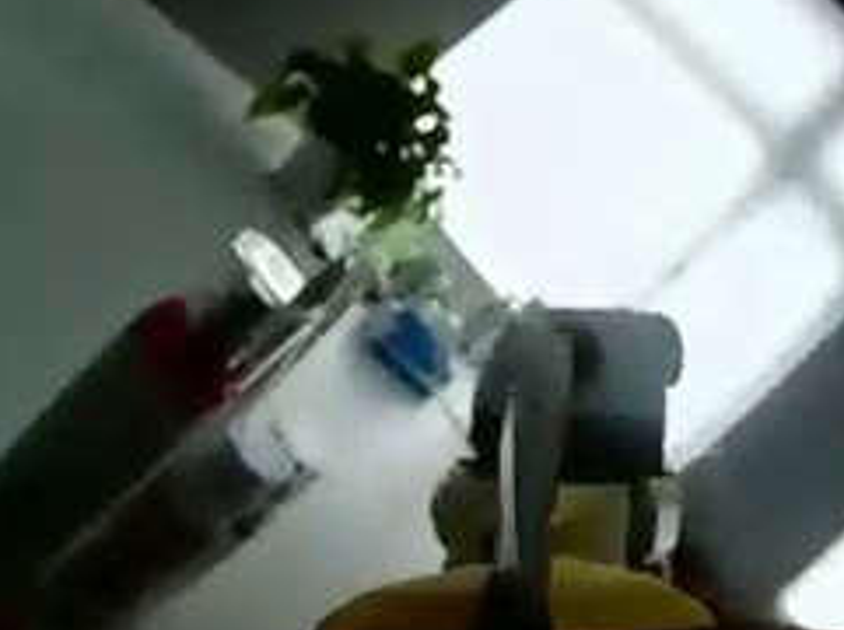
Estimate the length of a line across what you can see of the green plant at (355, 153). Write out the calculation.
Physical span ≈ 32.6 cm
Edge pixels: (340, 48), (365, 222)
Apparent span = √((365 − 340)² + (222 − 48)²) = 176 px
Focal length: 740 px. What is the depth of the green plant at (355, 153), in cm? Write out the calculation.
Distance = focal length × physical span / apparent span = 740 × 32.6 / 176 = 137.1 cm
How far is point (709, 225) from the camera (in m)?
2.601
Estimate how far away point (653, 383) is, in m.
0.280
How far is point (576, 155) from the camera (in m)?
2.679
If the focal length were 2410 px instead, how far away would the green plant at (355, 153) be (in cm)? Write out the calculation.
Distance = focal length × physical span / apparent span = 2410 × 32.6 / 176 = 446.4 cm
